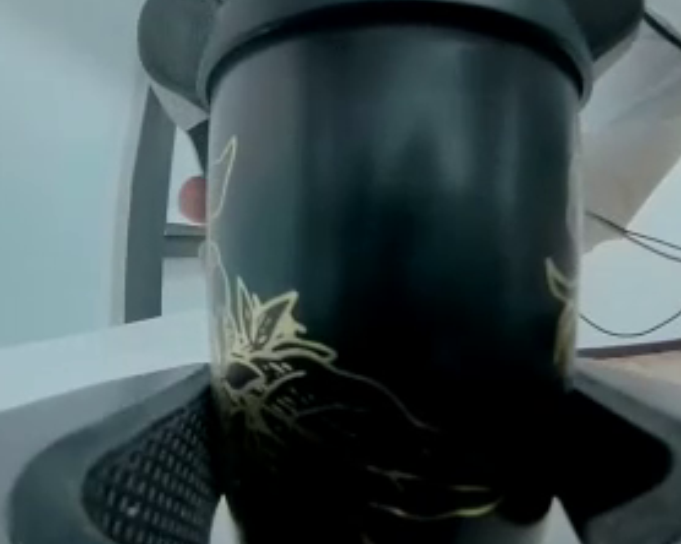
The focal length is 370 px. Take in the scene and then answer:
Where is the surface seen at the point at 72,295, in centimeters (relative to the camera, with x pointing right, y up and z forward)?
(-63.7, -8.1, 81.6)

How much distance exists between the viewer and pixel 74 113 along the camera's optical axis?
74.1cm

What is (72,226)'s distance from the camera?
79.5 cm

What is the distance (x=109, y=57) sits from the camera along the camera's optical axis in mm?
799

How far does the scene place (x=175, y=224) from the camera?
3.722 feet

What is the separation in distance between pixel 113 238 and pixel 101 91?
0.383 m

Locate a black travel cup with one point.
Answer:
(393, 361)

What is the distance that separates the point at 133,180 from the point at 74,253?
0.246m

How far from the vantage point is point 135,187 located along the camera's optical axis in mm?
926

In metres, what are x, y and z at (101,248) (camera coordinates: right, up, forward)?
(-0.613, 0.036, 0.890)

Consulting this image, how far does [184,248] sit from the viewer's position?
122.0 centimetres

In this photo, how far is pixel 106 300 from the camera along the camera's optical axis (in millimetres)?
915

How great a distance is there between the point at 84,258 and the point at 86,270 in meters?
0.032

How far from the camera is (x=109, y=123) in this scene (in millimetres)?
851
